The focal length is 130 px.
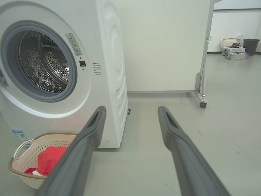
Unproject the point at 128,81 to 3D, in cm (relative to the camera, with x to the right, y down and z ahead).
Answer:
(-1.8, -14.5, 117.8)

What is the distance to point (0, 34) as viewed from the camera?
1.642 ft

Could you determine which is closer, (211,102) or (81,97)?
(81,97)

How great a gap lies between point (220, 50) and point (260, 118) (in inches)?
124.72

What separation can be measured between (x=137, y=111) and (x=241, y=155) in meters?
0.697

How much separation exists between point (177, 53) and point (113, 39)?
593 mm

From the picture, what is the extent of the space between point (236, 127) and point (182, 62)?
0.582m

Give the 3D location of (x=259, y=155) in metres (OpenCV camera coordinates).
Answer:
(0.622, 0.273, 0.610)

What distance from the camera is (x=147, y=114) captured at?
1.028 m

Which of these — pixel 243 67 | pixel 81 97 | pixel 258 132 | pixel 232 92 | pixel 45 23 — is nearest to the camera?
pixel 45 23

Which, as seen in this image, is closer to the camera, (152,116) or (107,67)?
(107,67)

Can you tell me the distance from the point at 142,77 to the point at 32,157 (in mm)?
917

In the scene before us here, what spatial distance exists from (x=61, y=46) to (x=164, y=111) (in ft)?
1.695

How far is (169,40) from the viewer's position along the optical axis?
1.020m

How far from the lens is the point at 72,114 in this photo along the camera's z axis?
0.604 metres

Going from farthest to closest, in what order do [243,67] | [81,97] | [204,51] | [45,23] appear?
[243,67] → [204,51] → [81,97] → [45,23]

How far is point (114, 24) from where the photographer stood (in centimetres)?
65.0

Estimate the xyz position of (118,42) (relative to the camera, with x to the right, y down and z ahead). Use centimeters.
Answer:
(-6.7, -30.9, 76.2)

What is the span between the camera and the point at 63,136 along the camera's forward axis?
0.645m

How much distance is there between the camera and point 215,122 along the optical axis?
870mm

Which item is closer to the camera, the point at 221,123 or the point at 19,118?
the point at 19,118

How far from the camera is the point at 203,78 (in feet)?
3.659

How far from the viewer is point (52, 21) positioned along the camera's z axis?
468 mm
